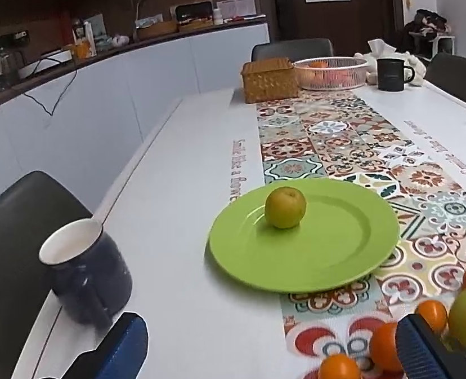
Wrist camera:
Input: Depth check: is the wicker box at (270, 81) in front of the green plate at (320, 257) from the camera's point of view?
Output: No.
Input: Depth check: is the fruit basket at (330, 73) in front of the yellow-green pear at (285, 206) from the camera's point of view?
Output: No.
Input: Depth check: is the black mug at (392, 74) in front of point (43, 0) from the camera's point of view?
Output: Yes.
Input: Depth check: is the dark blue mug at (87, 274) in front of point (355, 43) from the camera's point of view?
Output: Yes.
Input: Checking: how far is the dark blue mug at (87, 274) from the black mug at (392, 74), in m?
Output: 0.959 m.
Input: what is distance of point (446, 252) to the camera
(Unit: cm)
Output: 32.4 cm.
